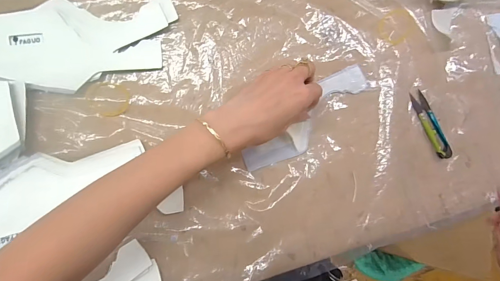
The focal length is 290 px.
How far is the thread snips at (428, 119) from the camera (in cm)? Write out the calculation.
Edges: (415, 90), (449, 158)
Real size ~ 10.3 cm
Apparent size = sqrt((449 - 415)**2 + (158 - 90)**2) = 76 px
Depth = focal length * real size / apparent size = 290 * 10.3 / 76 = 39.3 cm
